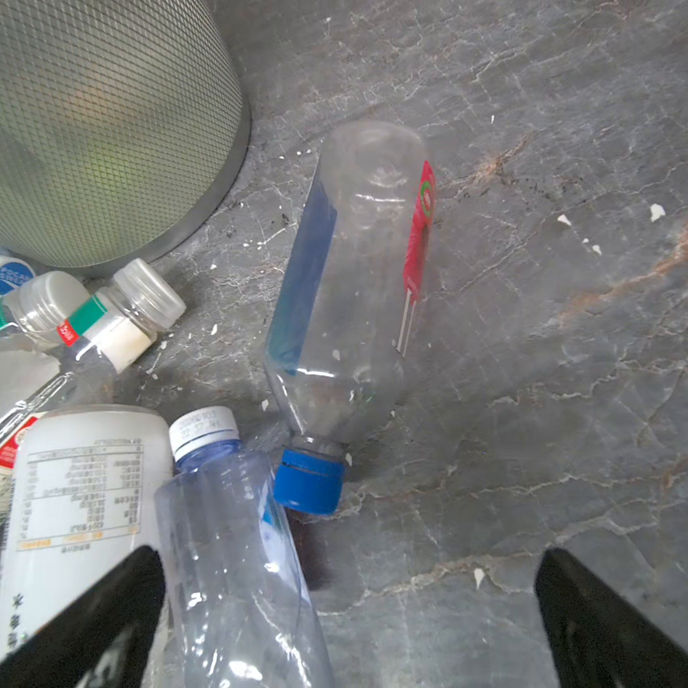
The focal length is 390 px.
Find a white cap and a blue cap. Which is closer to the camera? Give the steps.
White cap: pixel (206, 426), depth ≈ 18.6 cm
Blue cap: pixel (309, 479), depth ≈ 16.4 cm
Depths: 16.4 < 18.6
Closer to the camera: blue cap
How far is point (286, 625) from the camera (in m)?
0.158
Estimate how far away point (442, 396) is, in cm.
20.8
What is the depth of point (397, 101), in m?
0.281
